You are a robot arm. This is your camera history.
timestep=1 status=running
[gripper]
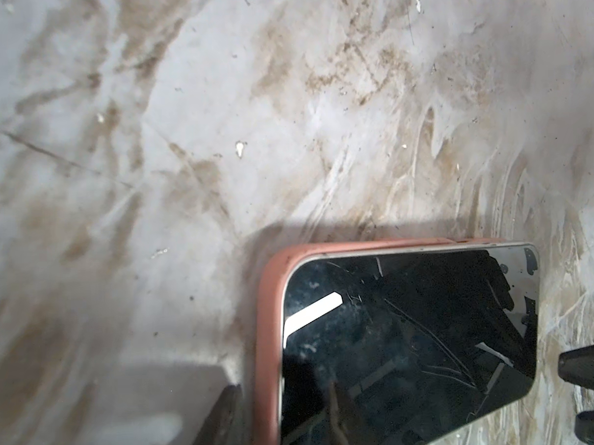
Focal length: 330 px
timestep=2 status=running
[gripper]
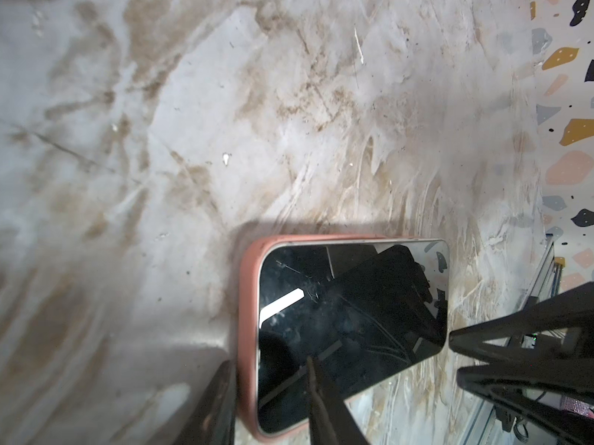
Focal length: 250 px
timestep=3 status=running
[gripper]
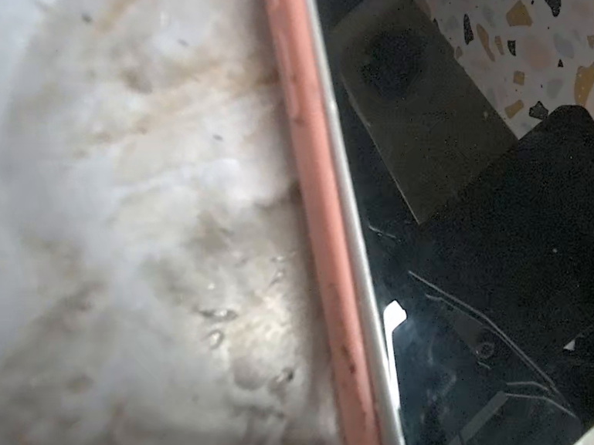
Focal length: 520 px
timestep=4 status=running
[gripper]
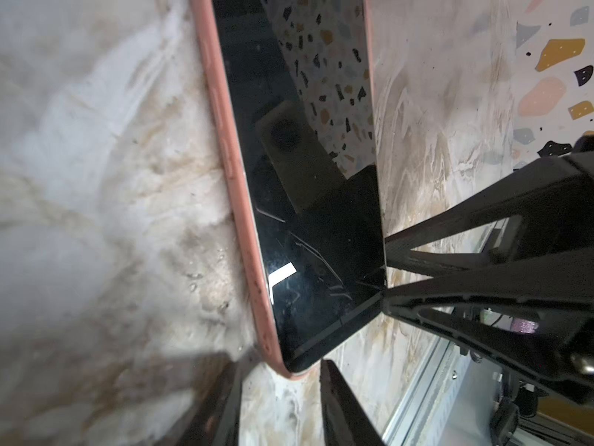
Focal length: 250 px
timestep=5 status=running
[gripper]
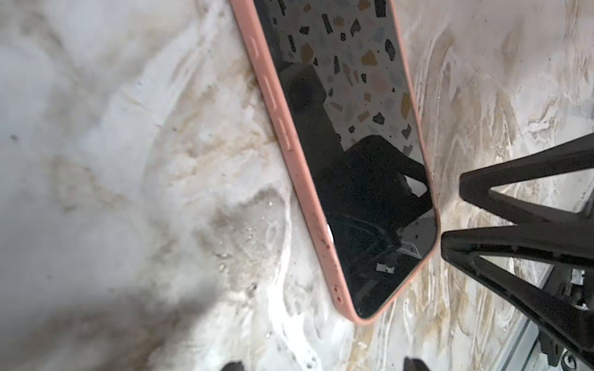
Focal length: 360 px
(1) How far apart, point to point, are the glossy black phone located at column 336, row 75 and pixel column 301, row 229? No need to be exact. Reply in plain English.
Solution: roughly 6cm
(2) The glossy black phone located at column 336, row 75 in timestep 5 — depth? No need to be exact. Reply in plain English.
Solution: 14cm.
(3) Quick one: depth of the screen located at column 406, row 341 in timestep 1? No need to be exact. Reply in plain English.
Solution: That's 12cm.
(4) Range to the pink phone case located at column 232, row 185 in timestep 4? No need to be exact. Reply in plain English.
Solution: 9cm from the camera.
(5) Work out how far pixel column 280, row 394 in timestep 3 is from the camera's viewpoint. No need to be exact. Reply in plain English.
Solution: It's about 9cm away.
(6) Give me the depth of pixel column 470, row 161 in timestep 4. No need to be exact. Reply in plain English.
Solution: About 30cm.
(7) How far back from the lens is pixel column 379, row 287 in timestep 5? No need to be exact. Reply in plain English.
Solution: About 16cm.
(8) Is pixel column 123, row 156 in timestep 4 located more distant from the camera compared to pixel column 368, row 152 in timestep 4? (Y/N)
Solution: N.
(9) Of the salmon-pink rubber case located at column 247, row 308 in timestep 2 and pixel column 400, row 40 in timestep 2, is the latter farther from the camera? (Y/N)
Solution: Y.
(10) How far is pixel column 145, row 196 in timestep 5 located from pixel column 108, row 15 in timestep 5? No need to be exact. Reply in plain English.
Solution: 5cm
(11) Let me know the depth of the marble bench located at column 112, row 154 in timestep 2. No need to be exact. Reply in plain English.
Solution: Depth: 7cm.
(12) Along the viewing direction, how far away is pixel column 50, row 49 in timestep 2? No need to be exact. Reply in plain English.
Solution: The depth is 6cm.
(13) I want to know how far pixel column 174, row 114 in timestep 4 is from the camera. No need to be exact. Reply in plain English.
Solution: Around 7cm.
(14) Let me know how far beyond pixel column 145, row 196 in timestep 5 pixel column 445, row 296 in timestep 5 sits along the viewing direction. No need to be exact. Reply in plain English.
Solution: 10cm behind.
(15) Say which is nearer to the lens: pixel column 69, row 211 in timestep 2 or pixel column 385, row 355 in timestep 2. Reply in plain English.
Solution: Pixel column 69, row 211 in timestep 2 is the nearer one.
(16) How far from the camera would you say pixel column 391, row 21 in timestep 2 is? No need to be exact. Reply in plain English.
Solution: Roughly 18cm.
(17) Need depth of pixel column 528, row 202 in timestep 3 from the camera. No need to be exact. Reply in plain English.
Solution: The depth is 10cm.
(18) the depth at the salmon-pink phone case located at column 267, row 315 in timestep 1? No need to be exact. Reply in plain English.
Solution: Somewhere near 9cm.
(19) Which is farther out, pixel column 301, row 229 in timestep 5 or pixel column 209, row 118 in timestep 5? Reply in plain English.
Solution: Pixel column 301, row 229 in timestep 5.
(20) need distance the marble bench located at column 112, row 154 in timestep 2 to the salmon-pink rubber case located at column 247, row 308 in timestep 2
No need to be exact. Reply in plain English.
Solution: That's roughly 6cm.
